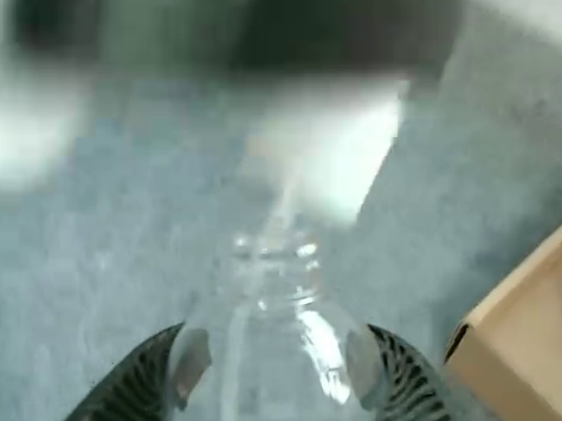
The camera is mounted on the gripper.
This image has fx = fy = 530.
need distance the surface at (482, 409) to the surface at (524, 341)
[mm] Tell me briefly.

Somewhere around 44 millimetres.

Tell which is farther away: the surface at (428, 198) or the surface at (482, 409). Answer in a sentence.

The surface at (428, 198) is further away.

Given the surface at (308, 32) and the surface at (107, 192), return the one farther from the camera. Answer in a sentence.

The surface at (308, 32) lies farther out.

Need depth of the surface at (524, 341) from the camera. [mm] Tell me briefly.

Around 259 millimetres.

